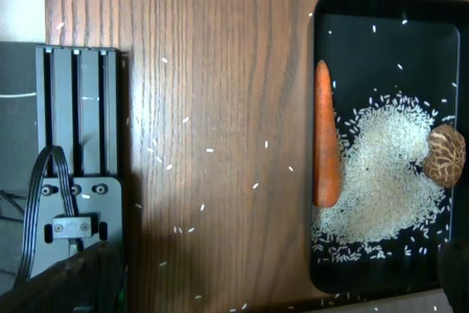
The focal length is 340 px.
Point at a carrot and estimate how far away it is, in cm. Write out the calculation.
Location: (327, 161)
Opposite edges: (327, 206), (328, 70)
Size in pixels = sqrt((328 - 327)^2 + (206 - 70)^2) = 136 px
True size ≈ 12.6 cm
Distance = focal length * true size / size in pixels = 340 * 12.6 / 136 = 31.5 cm
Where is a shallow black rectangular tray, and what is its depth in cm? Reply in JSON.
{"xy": [441, 44], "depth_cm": 35.1}
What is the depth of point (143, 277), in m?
0.310
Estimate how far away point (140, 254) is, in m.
0.308
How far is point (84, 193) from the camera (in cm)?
26.6
